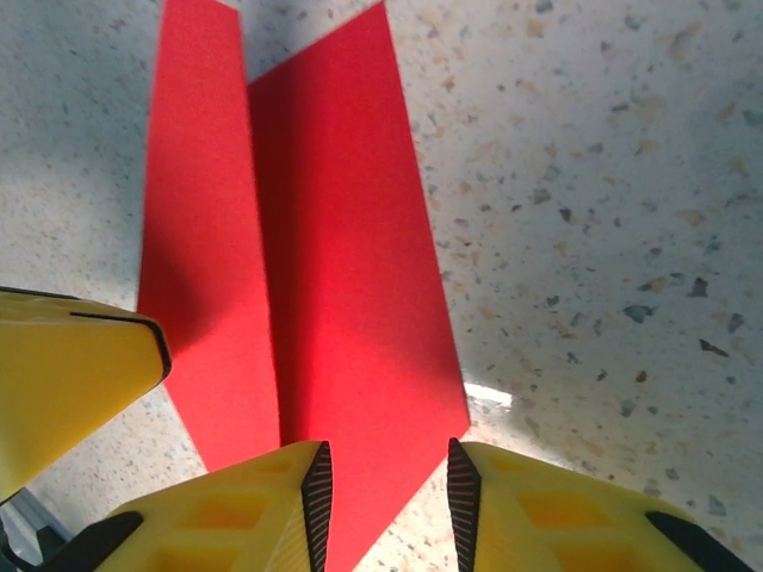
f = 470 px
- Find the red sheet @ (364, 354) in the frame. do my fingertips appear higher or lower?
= lower
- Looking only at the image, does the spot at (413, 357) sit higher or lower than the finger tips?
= higher
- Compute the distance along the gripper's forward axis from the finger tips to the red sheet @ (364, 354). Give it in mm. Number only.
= 34
